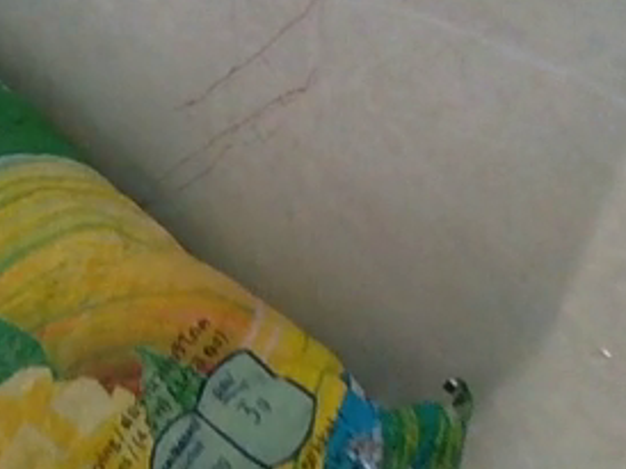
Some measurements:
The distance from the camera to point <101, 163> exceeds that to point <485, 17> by 0.039 metres.
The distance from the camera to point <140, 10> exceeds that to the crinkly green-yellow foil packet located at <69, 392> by 0.021 metres.
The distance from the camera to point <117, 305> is 0.093 metres.
